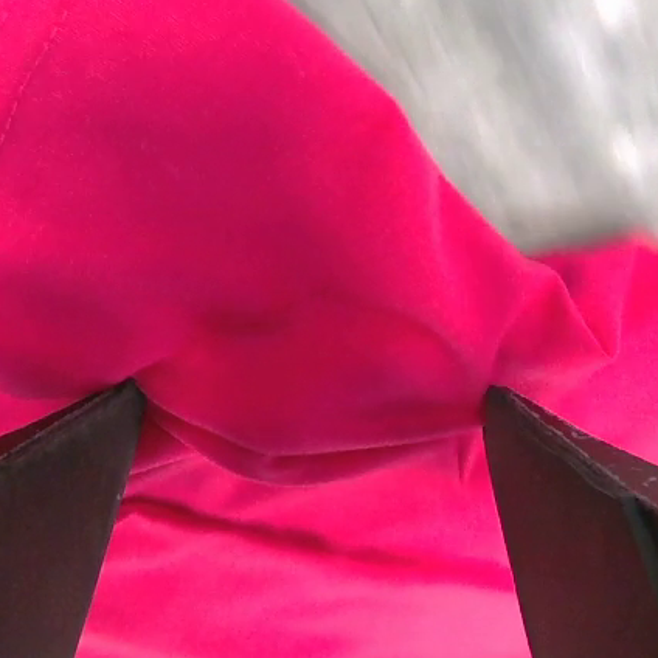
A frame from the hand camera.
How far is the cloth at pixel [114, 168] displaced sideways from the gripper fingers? Estimate: 0.035 m to the left.
